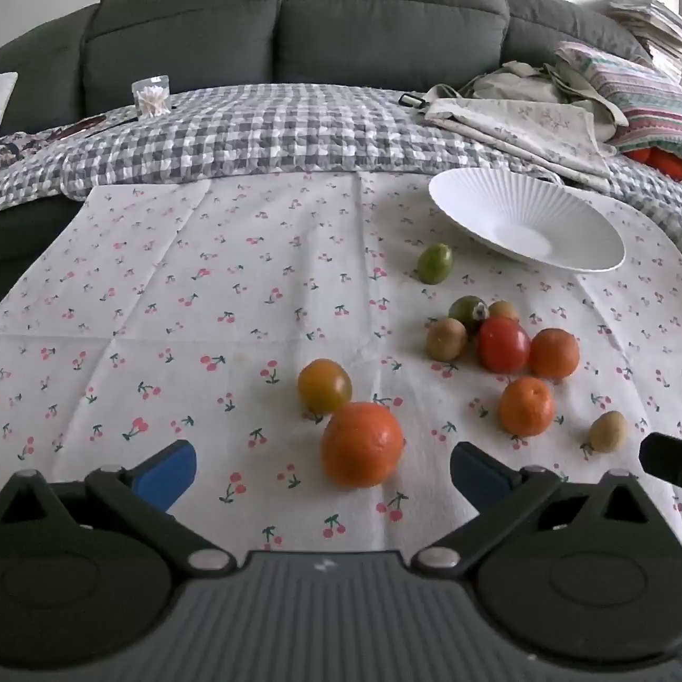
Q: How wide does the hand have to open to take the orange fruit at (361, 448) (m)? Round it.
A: Roughly 0.04 metres
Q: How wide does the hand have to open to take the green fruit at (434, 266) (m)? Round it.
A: Roughly 0.03 metres
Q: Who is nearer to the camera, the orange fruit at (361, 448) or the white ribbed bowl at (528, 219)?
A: The orange fruit
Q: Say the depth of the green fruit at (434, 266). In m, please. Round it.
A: Roughly 0.30 metres
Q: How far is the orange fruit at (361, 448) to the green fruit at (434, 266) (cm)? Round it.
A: Roughly 19 centimetres
